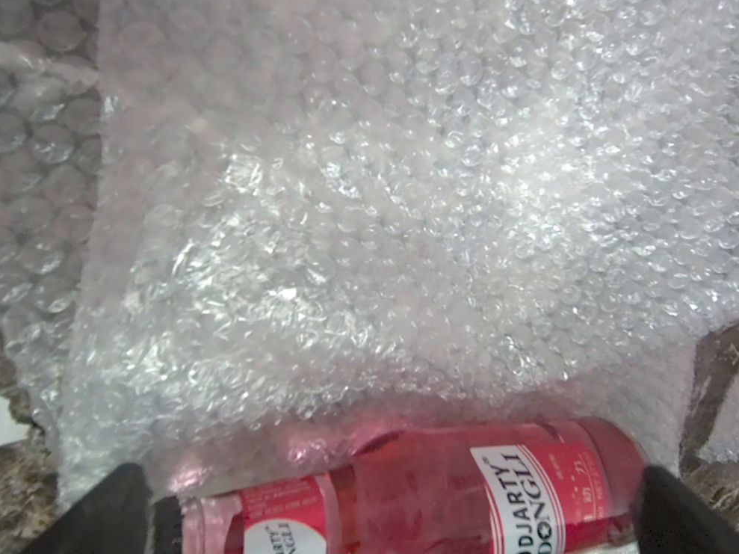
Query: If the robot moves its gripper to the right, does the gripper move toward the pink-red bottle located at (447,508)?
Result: Yep
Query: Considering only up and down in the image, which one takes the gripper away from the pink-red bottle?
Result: Up
